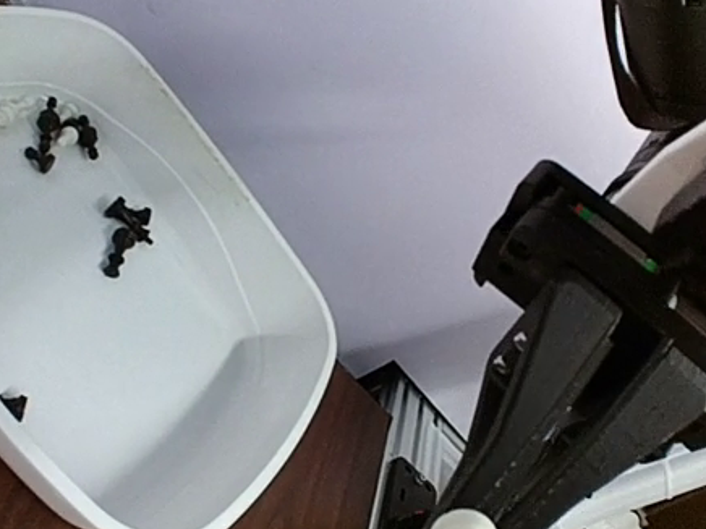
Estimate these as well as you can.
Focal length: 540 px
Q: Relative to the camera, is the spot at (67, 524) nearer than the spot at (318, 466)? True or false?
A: True
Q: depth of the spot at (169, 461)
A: 0.319 m
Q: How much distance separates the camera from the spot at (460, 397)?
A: 0.627 m
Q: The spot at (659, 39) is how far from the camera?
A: 0.145 m
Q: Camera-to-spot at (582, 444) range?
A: 0.120 m
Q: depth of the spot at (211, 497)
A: 0.268 m
